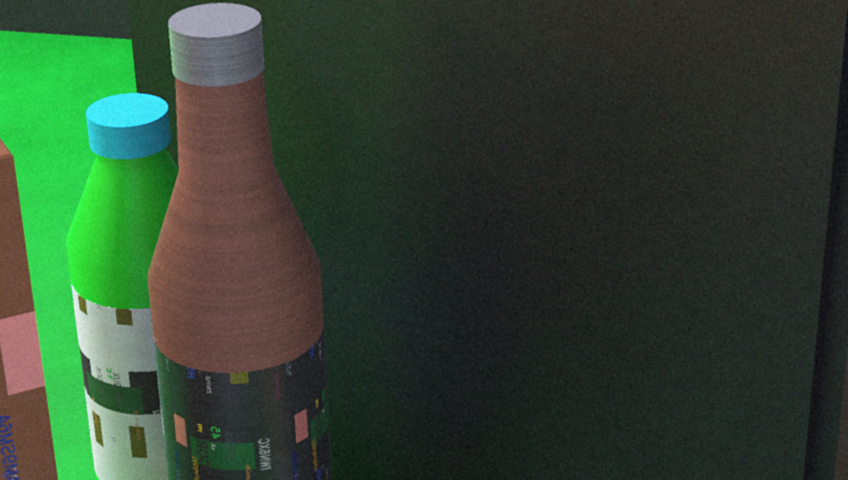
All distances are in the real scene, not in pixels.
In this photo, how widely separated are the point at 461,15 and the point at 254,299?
0.117 meters

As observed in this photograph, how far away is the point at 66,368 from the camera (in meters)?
0.850

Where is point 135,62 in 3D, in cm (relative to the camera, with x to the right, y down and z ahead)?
(-12.5, -7.7, 80.1)

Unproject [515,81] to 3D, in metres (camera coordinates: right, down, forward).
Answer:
(0.029, -0.050, 0.580)

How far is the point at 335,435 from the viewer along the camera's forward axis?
0.754 metres

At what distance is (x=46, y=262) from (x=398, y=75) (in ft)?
1.189

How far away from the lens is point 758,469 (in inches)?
21.29

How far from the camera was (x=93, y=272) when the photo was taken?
69.0cm

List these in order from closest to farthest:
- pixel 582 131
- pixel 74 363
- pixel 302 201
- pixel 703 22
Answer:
pixel 703 22
pixel 582 131
pixel 302 201
pixel 74 363

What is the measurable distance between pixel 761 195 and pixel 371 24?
0.604ft

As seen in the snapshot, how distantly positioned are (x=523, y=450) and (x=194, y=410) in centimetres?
11.5

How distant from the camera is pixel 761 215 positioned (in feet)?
1.663

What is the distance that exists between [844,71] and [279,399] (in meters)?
0.251

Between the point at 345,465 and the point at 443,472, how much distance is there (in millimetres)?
75

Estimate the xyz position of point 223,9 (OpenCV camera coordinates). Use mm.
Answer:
(-66, -76, 608)

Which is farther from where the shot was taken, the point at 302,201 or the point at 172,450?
the point at 302,201

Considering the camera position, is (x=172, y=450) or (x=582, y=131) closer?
(x=582, y=131)

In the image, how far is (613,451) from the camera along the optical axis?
23.53 inches

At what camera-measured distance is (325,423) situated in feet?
2.185

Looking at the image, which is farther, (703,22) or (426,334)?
(426,334)

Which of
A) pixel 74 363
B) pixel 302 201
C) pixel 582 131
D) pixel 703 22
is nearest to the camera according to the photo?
pixel 703 22

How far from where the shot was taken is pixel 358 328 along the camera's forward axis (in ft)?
2.332

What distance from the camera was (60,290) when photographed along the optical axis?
2.998 ft
